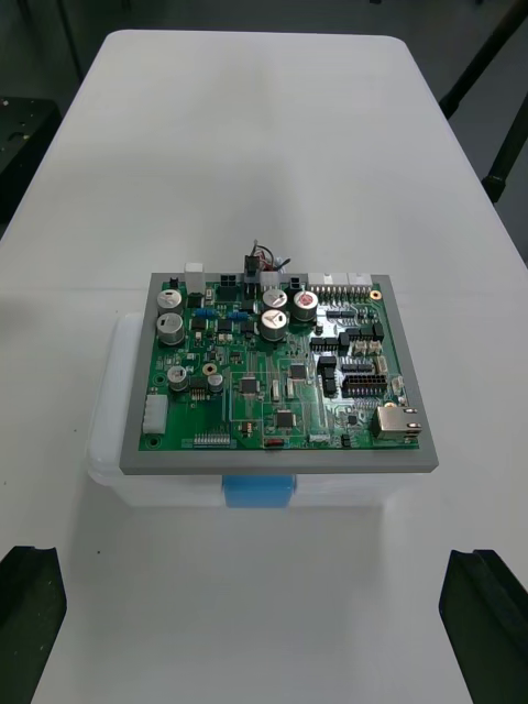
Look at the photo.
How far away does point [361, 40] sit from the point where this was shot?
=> It's about 106.2 cm away.
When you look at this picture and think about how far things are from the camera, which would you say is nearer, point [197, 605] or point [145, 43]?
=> Should be point [197, 605].
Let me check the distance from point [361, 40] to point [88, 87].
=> Close to 67.6 cm.
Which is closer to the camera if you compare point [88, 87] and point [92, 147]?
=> Point [92, 147] is in front.
